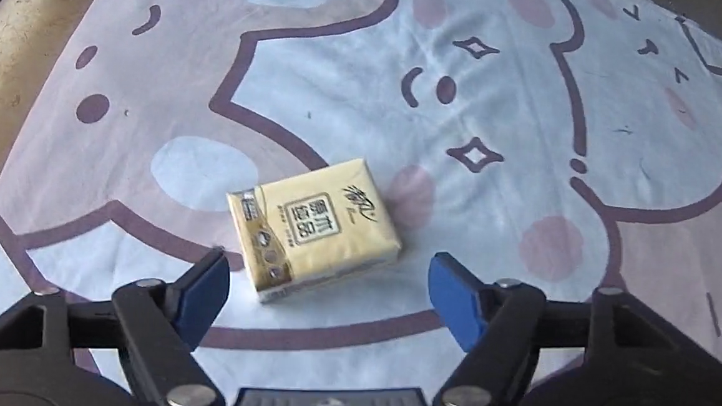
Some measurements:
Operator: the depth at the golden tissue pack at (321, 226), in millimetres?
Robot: 221 millimetres
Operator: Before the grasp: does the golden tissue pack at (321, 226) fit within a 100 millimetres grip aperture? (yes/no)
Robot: yes
